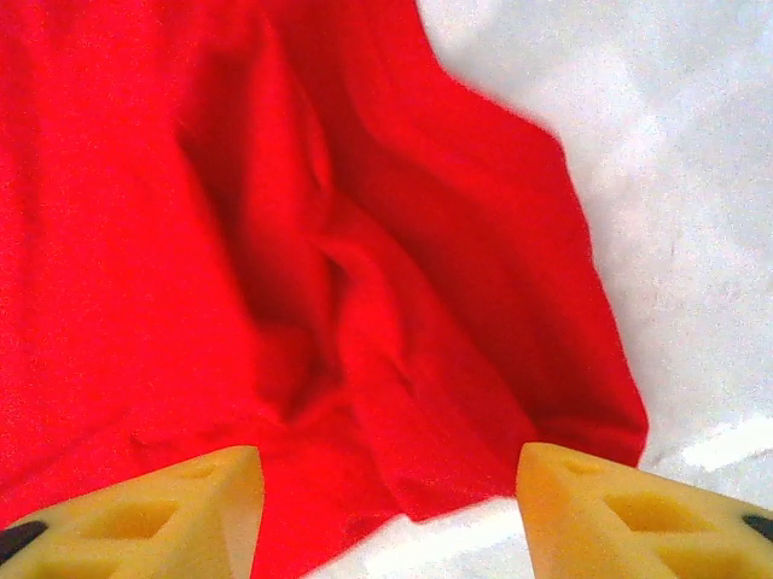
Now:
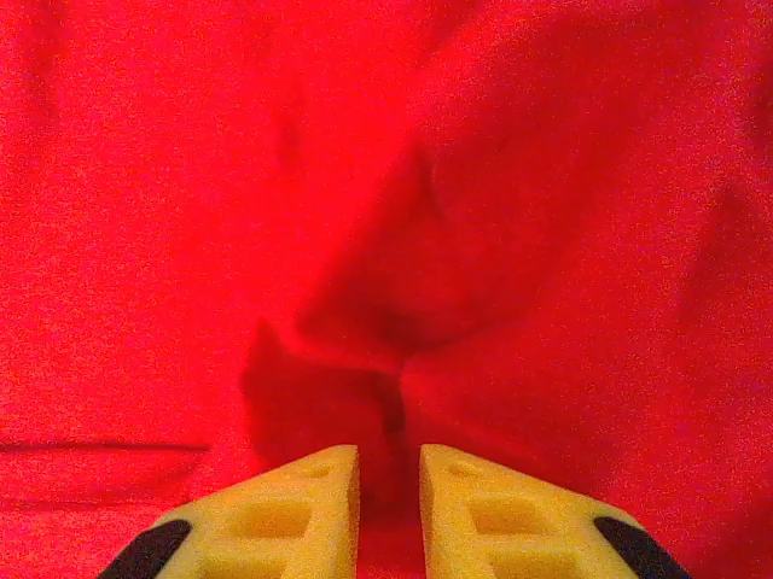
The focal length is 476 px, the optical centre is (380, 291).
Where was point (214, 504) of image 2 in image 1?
on the gripper
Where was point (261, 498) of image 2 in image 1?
on the gripper
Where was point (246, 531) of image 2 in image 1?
on the gripper
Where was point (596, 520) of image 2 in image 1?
on the gripper
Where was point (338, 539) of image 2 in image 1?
on the gripper
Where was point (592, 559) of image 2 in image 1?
on the gripper
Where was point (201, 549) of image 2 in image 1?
on the gripper
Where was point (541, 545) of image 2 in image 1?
on the gripper
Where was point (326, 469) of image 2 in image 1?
on the gripper
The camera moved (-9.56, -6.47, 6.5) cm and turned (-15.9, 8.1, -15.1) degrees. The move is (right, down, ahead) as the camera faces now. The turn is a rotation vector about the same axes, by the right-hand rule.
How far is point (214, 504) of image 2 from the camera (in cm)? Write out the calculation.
Match in image 1: it moves with the camera, so can't triangulate
Depth by eye ~ 6.8 cm
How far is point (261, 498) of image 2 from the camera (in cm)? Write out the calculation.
Match in image 1: it moves with the camera, so can't triangulate
Depth by eye ~ 7.1 cm
